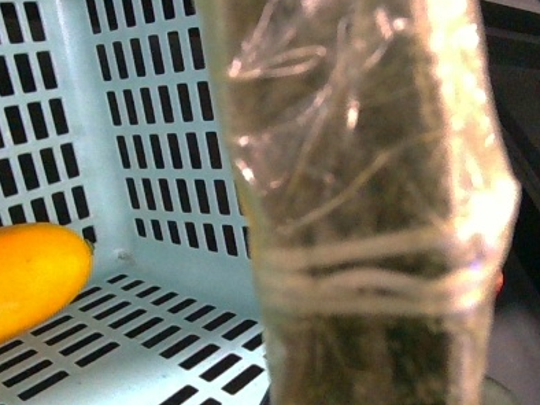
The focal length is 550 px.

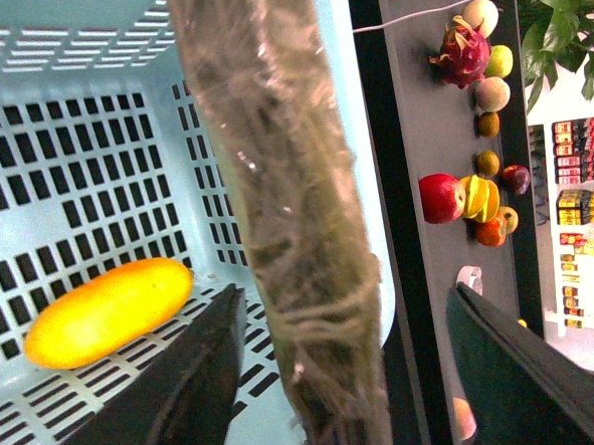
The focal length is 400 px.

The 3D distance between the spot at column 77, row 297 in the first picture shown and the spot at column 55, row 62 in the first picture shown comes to 136mm.
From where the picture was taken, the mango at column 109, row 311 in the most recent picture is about 291mm away.
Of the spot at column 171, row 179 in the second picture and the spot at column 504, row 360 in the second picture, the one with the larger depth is the spot at column 171, row 179 in the second picture.
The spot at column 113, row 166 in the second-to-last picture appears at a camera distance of 341mm.
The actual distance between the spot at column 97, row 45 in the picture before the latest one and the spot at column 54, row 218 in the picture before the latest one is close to 104mm.
